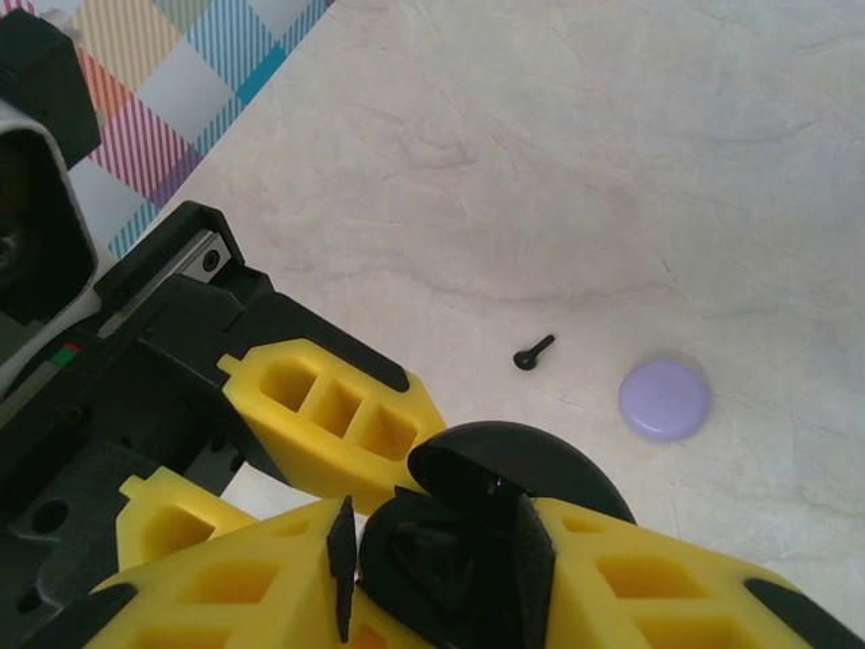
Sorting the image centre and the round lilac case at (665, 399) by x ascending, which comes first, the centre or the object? the centre
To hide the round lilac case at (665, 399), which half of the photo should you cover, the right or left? right
